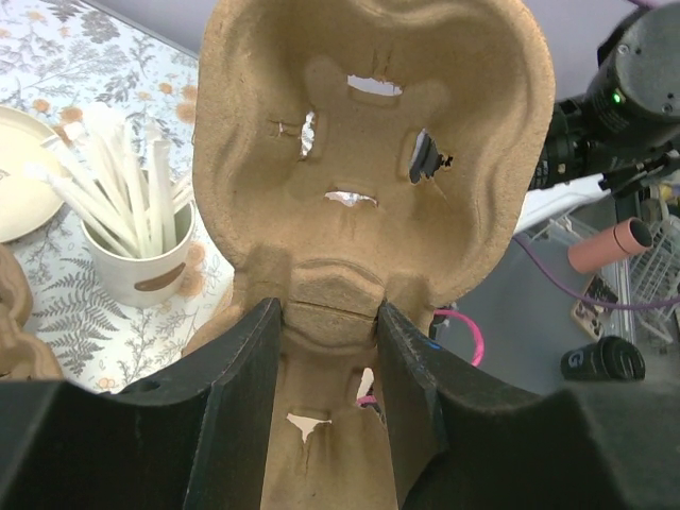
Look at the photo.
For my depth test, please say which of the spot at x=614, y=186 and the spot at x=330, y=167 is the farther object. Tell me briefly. The spot at x=614, y=186.
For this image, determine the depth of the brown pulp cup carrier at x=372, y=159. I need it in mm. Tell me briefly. Maybe 174 millimeters.
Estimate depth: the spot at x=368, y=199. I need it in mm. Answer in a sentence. The spot at x=368, y=199 sits about 176 millimeters away.
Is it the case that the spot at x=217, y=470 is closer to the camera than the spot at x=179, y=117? Yes
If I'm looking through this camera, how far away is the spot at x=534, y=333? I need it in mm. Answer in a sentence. I'd say 747 millimeters.
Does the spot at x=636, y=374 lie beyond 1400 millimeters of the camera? No
